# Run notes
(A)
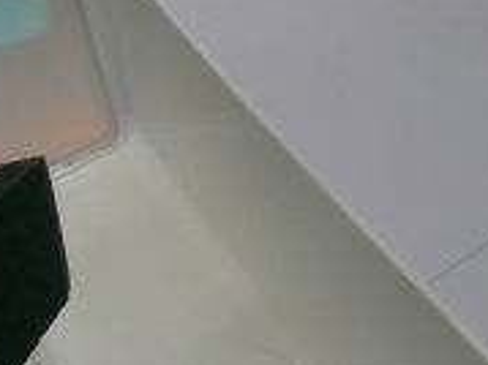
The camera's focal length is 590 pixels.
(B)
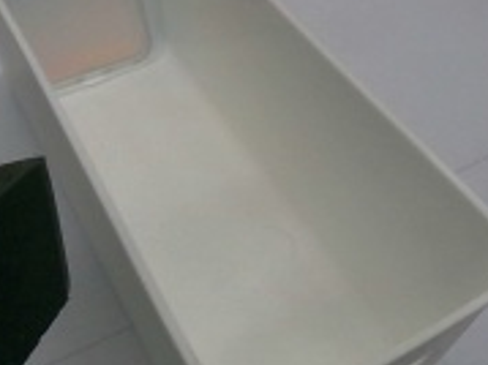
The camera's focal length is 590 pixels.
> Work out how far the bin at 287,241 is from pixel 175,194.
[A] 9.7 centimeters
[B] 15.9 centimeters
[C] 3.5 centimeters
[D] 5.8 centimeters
D
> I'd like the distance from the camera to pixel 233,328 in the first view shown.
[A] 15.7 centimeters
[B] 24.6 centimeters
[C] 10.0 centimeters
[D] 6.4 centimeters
B
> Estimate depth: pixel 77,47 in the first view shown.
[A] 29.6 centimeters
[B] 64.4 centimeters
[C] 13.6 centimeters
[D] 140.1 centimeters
A
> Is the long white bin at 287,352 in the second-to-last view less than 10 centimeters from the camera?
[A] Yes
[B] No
B
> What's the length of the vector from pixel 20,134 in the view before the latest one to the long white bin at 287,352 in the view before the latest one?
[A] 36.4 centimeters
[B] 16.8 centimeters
B
